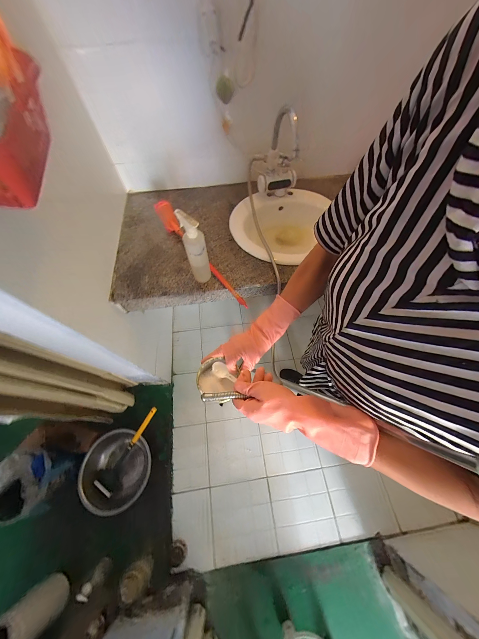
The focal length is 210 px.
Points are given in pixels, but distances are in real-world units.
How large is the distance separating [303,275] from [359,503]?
51.49 inches

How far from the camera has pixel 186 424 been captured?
1.262 metres

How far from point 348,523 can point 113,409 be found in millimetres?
1313

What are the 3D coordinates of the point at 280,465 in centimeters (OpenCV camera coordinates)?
(22.3, 79.2, 112.5)

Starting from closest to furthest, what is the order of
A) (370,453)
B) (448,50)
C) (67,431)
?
(448,50) → (370,453) → (67,431)

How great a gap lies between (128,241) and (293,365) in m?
1.132

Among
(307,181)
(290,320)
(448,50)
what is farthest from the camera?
(307,181)

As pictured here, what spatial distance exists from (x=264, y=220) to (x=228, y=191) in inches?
10.99

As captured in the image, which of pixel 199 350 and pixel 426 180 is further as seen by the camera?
pixel 199 350

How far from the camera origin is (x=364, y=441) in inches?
11.46

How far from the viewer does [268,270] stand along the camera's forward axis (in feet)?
2.553

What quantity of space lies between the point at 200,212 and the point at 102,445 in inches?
51.74

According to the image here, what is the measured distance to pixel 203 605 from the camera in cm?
89.6

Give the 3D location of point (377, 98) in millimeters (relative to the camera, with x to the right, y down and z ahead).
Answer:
(568, -913, 854)

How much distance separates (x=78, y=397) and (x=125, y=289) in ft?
1.531

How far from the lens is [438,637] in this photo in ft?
2.326

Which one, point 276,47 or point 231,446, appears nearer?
point 276,47

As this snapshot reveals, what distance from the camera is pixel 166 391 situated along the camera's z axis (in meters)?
1.295

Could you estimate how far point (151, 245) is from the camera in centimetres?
85.8

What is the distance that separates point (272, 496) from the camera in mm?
1064

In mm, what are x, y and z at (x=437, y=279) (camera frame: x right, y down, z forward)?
(169, -34, 177)

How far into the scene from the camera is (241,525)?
1005 millimetres

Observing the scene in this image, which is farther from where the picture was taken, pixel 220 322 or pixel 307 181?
pixel 220 322
